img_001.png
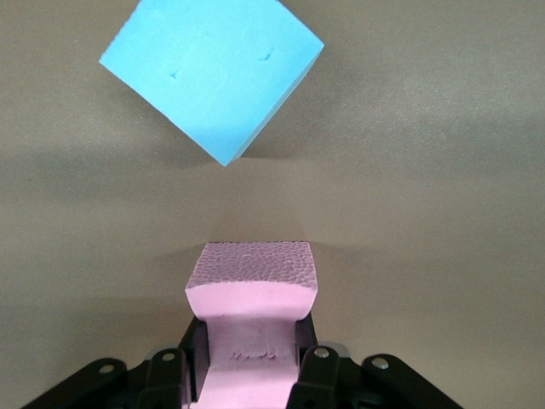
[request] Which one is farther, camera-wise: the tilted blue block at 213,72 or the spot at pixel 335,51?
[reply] I'd go with the spot at pixel 335,51.
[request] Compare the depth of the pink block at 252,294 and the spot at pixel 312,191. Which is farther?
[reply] Looks like the spot at pixel 312,191.
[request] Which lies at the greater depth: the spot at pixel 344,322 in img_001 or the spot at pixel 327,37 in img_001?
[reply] The spot at pixel 344,322 in img_001 is further.
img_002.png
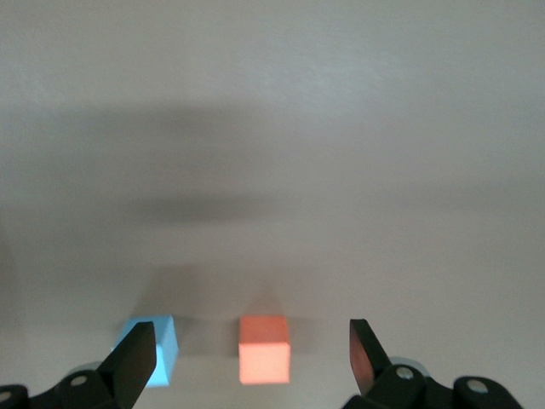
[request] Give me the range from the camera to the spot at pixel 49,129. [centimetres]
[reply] About 36.6 centimeters.
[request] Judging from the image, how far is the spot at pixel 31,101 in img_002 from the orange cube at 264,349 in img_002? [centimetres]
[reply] Roughly 39.0 centimeters in a straight line.
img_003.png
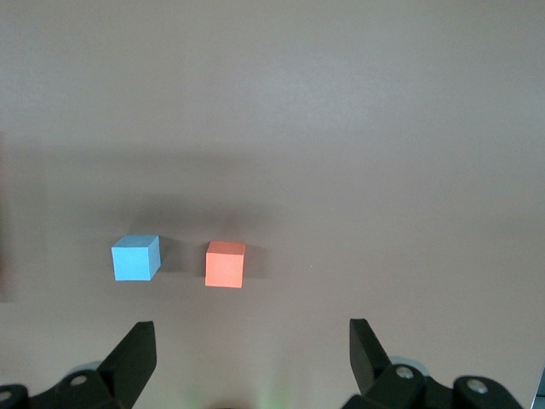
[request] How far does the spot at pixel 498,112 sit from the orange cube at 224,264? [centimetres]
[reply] About 54.1 centimeters apart.
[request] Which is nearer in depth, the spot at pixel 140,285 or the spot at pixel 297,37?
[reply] Looks like the spot at pixel 297,37.
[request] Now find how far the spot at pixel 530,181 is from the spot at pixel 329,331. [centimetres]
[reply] Estimated: 47.4 centimeters.
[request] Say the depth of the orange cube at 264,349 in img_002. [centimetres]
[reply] Estimated at 40.6 centimeters.
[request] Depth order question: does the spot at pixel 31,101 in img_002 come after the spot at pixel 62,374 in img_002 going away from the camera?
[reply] no
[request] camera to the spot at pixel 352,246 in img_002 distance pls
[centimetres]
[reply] Roughly 43.7 centimeters from the viewpoint.
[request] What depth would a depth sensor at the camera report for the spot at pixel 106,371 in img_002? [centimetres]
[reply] It's roughly 11.3 centimeters from the lens.
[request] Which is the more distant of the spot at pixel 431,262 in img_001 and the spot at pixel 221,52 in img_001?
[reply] The more distant is the spot at pixel 431,262 in img_001.
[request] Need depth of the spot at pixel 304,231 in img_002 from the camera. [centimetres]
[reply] 42.5 centimeters from the camera.
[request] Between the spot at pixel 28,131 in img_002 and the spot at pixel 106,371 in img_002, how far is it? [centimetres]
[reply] My estimate is 36.1 centimeters.
